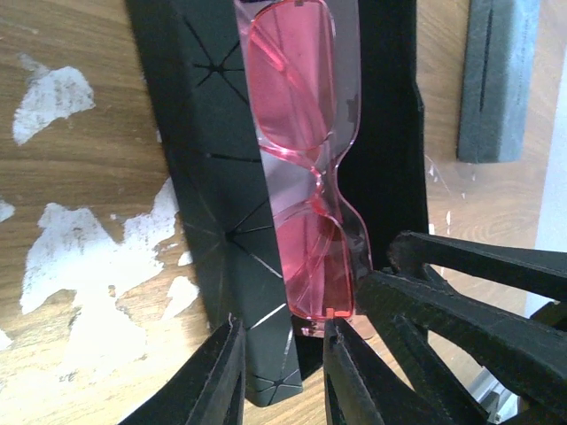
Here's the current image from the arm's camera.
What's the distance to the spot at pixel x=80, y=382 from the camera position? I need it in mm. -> The estimated depth of the spot at pixel x=80, y=382 from the camera is 117 mm.
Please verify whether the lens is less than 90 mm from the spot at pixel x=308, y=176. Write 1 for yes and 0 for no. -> 0
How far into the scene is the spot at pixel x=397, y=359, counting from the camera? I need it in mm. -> The distance between the camera and the spot at pixel x=397, y=359 comes out to 116 mm.
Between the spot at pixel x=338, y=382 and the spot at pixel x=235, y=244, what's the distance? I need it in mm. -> Going straight from the spot at pixel x=338, y=382 to the spot at pixel x=235, y=244 covers 56 mm.
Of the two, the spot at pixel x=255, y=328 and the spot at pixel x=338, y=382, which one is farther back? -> For the spot at pixel x=255, y=328 versus the spot at pixel x=338, y=382, the deeper object is the spot at pixel x=255, y=328.
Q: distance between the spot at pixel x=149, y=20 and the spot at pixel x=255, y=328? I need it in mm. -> A straight line from the spot at pixel x=149, y=20 to the spot at pixel x=255, y=328 would be 107 mm long.
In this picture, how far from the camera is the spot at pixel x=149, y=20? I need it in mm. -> From the lens, the spot at pixel x=149, y=20 is about 104 mm away.
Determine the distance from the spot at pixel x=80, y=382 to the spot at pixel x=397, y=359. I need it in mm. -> The direct distance between the spot at pixel x=80, y=382 and the spot at pixel x=397, y=359 works out to 107 mm.
